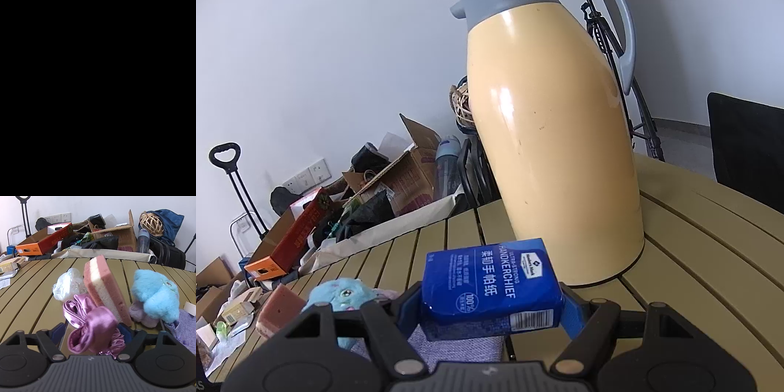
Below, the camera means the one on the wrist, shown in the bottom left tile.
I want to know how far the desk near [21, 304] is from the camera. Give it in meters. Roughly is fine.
Somewhere near 0.22 m.

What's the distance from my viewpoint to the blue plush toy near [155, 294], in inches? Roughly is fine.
Looks like 5 in.

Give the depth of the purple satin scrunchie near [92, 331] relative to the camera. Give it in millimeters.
Its depth is about 110 mm.

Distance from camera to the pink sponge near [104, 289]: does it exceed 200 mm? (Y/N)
N

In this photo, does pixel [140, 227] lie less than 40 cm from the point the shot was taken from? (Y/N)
N

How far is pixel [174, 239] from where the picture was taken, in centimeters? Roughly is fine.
Looks like 64 cm.

